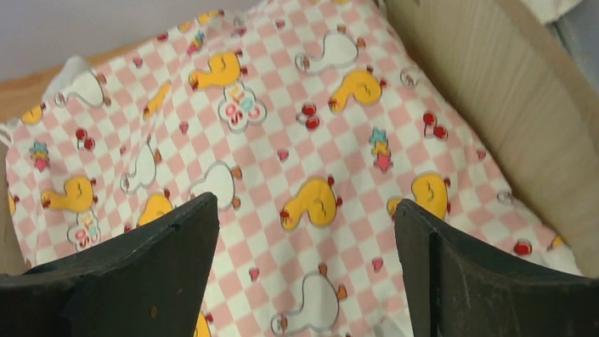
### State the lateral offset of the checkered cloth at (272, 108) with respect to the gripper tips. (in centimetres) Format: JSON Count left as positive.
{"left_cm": 3.4}

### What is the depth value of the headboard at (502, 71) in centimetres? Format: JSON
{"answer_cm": 23.2}

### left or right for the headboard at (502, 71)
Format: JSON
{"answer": "right"}

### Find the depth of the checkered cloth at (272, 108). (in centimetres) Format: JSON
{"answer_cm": 29.8}

